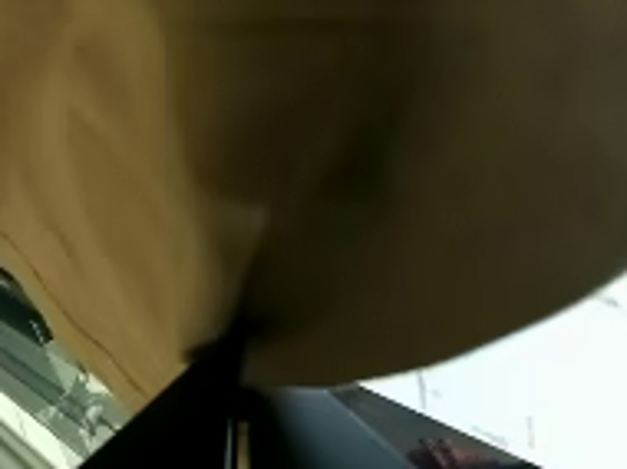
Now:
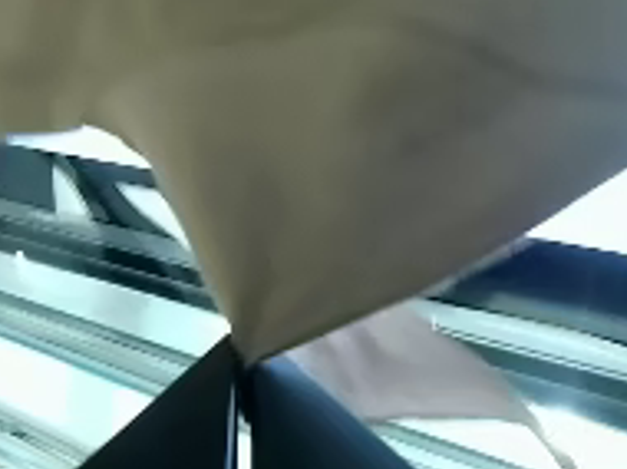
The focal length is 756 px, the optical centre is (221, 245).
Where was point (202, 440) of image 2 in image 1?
on the gripper
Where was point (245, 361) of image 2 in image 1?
on the gripper
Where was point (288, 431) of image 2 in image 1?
on the gripper
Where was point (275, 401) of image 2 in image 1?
on the gripper
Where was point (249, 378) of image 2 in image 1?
on the gripper
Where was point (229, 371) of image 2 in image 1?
on the gripper
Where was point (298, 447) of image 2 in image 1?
on the gripper
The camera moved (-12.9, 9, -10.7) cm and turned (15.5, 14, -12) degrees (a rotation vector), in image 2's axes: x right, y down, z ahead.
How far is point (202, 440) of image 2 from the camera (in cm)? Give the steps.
Same point in image 1: it moves with the camera, so can't triangulate
Estimated depth ≈ 13.2 cm
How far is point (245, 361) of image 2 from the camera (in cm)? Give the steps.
Same point in image 1: it moves with the camera, so can't triangulate
Estimated depth ≈ 17.6 cm
